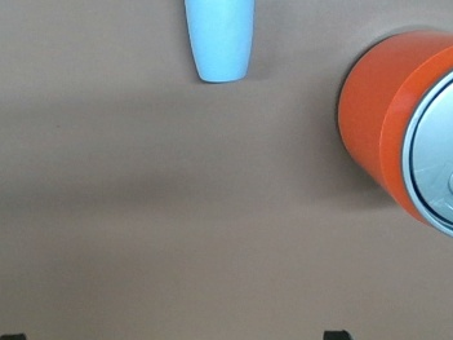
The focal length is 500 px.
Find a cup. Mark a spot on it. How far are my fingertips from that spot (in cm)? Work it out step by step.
Where the fingertips would meet: pixel (176, 339), depth ≈ 16.4 cm
Cup: pixel (222, 3), depth ≈ 50.9 cm
Forward = object depth - fingertip depth = 50.9 - 16.4 = 34.5 cm
Right of the fingertips ≈ 2.4 cm
Down from the fingertips ≈ -21.6 cm
Straight-line distance = sqrt(forward^2 + right^2 + down^2) = sqrt(34.5^2 + 2.4^2 + (-21.6)^2) = 40.8 cm
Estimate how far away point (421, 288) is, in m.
0.669
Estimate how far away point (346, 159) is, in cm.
62.2
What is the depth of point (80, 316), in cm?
69.8
